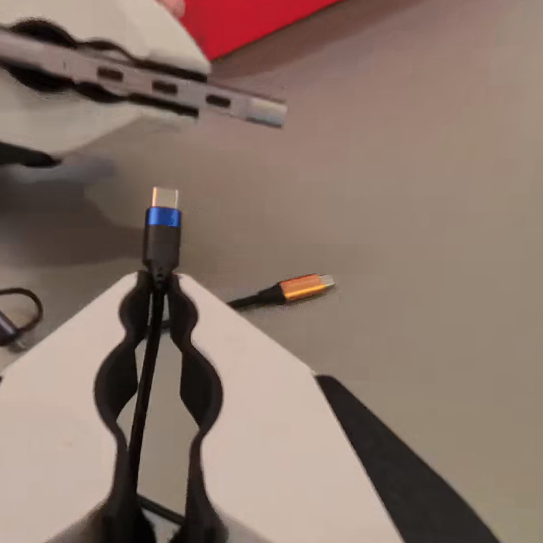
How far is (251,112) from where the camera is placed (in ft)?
0.589

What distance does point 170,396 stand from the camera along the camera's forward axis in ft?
0.810

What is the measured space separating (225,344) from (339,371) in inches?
6.56

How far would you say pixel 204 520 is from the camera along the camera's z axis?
66 mm

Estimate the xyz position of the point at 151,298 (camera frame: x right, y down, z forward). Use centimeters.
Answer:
(-3.5, 0.8, 14.1)

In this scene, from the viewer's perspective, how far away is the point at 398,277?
288 mm

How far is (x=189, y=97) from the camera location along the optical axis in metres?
0.173

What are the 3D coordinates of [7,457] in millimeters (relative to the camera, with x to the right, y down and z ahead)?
(-40, 29, 69)

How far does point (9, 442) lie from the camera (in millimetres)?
71

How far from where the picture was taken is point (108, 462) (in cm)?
7.1

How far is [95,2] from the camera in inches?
6.44

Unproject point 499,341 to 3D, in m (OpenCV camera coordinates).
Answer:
(0.107, 0.037, 0.274)

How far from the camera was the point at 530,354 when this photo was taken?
10.69 inches
